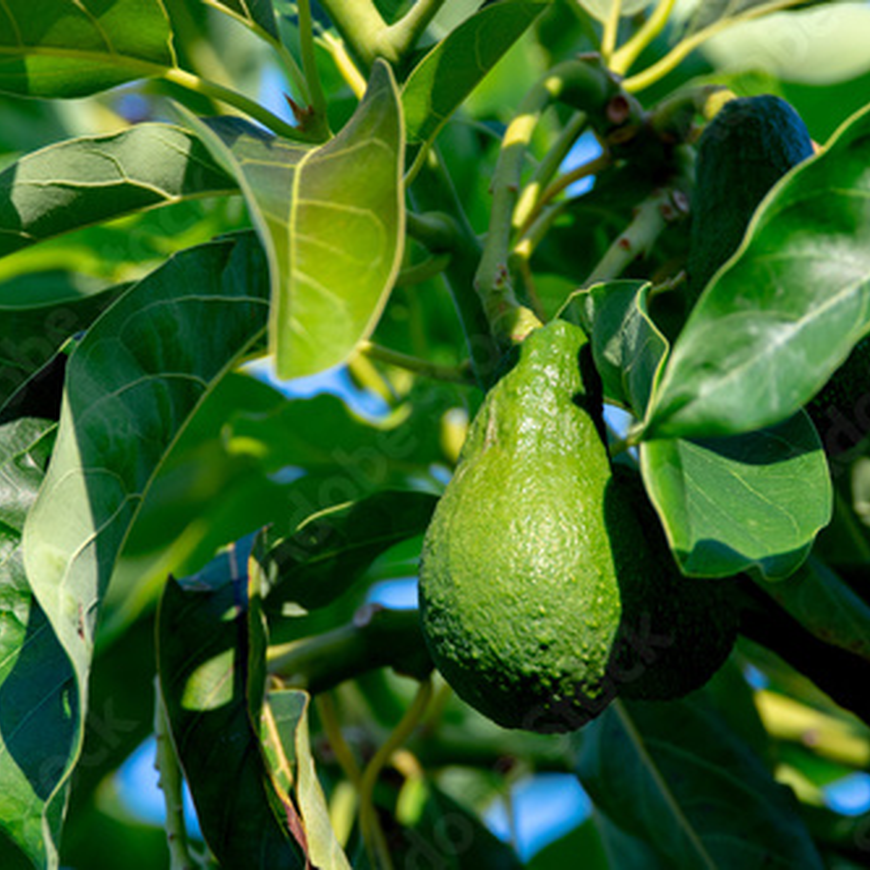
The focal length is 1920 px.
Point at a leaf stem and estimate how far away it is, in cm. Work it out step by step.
Position in the image: (236, 103)
Edge pixels: (163, 71), (314, 139)
Apparent span = √((314 − 163)² + (139 − 71)²) = 166 px
Actual span ≈ 5.0 cm
Distance = focal length × actual span ÷ apparent span = 1920 × 5.0 ÷ 166 = 57.8 cm
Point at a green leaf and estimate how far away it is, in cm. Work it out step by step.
Position in the image: (134, 427)
Edge pixels: (66, 777), (223, 239)
Apparent span = √((223 − 66)² + (777 − 239)²) = 560 px
Actual span ≈ 14.9 cm
Distance = focal length × actual span ÷ apparent span = 1920 × 14.9 ÷ 560 = 51.1 cm
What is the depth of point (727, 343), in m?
0.400
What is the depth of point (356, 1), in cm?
57.5
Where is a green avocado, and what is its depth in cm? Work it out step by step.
Position in the image: (547, 557)
Edge pixels: (531, 333), (557, 730)
Apparent span = √((557 − 531)² + (730 − 333)²) = 398 px
Actual span ≈ 10.0 cm
Distance = focal length × actual span ÷ apparent span = 1920 × 10.0 ÷ 398 = 48.2 cm
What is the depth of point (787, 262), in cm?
40.9
